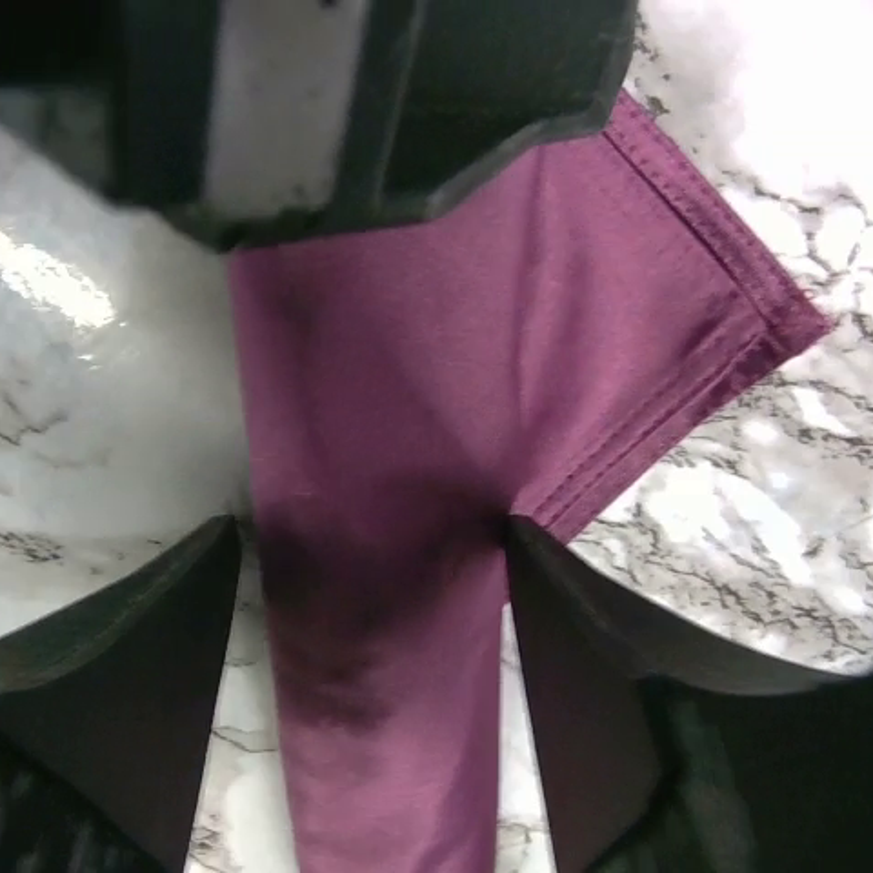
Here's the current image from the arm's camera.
Question: How much reach is still needed along the approach axis to get level with the cloth near (490, 362)?
a: 1.7 in
b: 3.1 in
c: 0.9 in
d: 5.6 in
Answer: c

Question: Left or right: which way must the jaws travel to line up with the cloth near (490, 362)?
a: left
b: right
Answer: b

